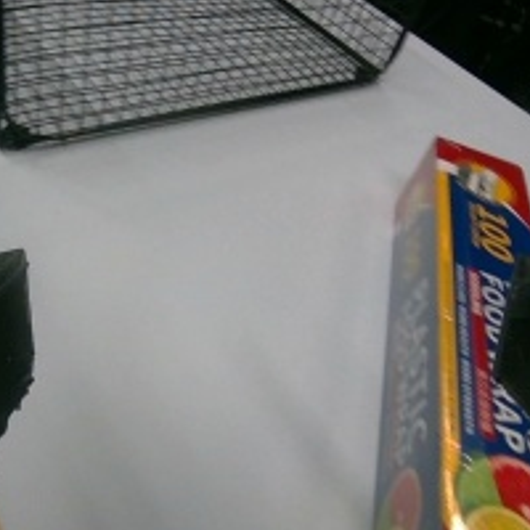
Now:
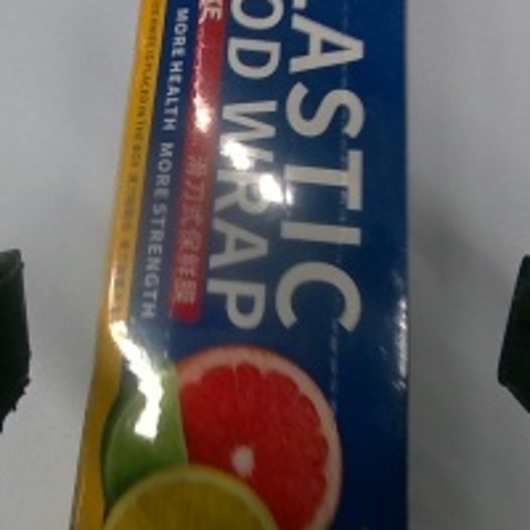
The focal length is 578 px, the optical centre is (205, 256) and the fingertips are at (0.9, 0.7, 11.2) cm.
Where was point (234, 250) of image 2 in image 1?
[505, 415]
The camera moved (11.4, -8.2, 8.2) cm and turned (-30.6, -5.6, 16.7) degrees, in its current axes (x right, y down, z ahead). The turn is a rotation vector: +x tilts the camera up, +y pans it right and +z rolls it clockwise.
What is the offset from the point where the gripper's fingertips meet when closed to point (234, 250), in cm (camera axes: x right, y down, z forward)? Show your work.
Match in image 1: (505, 415)
Lens distortion: small
Without the rotation = (505, 415) rotated by (30.6, 5.6, -16.7) degrees = (584, -11)
Shift in x = 584 − 234 = 350 px
Pixels from centre = 584 − 205 = 379 px
Depth = (focal length × move right − pixels from centre × move ahead) ÷ shift = (578 × 11.4 − 379 × 8.2) ÷ 350 = (6589.2 − 3107.8) ÷ 350 = 3481.4 ÷ 350 = 9.9 cm
Right of the camera = (x − centre x) × depth ÷ focal length = (234 − 205) × 9.9 ÷ 578 = 0.5 cm
Down from the camera = (y − centre y) × depth ÷ focal length = (250 − 256) × 9.9 ÷ 578 = -0.1 cm
From the fingertips = (right, down, depth) − fingertips = (0.5, -0.1, 9.9) − (0.9, 0.7, 11.2) = (-0.4, -0.8, -1.3) cm
Is that point where the fingertips would close? maybe
